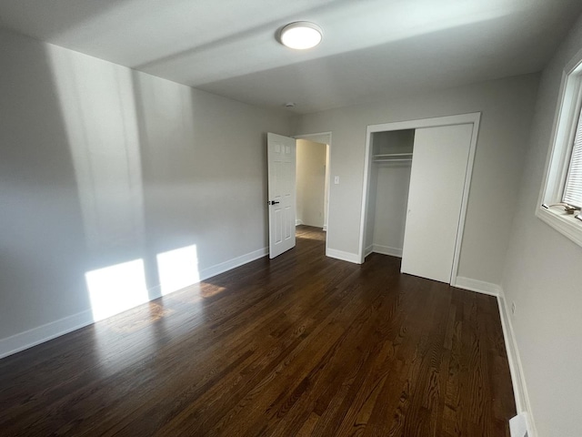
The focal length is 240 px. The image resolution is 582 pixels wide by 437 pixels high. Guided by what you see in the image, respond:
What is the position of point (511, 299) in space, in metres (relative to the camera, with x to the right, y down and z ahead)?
(1.97, 0.72, 2.13)

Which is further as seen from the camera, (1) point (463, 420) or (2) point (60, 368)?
(2) point (60, 368)

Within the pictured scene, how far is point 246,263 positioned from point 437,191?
2.85m

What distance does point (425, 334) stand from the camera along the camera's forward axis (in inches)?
82.3

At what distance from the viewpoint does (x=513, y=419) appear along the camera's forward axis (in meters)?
1.33

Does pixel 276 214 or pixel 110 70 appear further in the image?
pixel 276 214

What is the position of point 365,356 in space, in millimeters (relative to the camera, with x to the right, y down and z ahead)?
(571, 1062, 1838)

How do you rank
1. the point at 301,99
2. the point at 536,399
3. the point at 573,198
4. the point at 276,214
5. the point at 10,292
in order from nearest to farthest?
the point at 536,399 → the point at 573,198 → the point at 10,292 → the point at 301,99 → the point at 276,214

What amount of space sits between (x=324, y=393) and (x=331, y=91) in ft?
9.94

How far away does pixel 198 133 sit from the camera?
293 centimetres

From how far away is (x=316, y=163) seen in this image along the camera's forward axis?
5891mm

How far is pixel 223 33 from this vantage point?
1716 mm

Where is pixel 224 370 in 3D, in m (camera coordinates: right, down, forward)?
(-0.48, 1.08, 1.71)

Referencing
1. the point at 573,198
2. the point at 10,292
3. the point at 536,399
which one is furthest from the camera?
the point at 10,292

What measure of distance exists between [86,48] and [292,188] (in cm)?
305

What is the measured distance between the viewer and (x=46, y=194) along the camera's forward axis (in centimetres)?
192

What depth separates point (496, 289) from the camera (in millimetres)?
2734

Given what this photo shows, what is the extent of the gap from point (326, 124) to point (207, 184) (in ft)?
6.80

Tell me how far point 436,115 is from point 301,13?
7.16 feet

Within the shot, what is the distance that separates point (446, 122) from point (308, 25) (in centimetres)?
211

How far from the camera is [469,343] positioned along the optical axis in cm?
197

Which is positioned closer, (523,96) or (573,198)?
(573,198)

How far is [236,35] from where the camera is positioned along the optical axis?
1740mm
